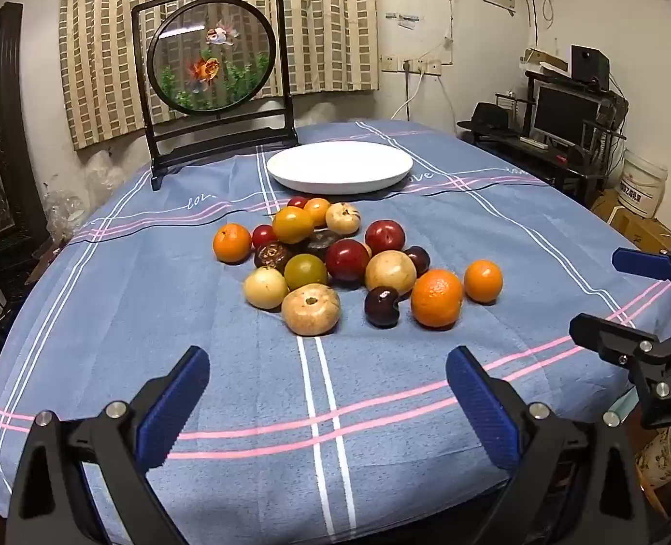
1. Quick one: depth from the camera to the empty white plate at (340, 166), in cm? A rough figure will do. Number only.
54
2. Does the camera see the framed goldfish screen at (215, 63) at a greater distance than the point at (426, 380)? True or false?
true
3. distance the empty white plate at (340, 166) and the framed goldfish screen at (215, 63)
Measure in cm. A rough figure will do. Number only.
39
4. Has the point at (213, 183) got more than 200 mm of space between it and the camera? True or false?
true
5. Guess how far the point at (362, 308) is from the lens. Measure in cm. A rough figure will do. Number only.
26
